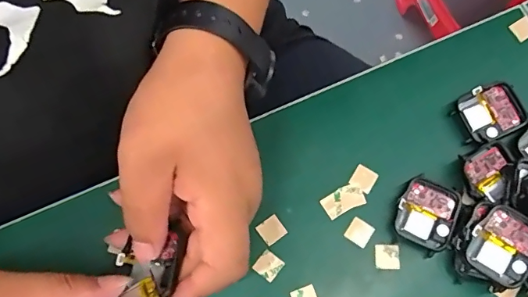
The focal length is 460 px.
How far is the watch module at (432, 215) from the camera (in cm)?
30.3
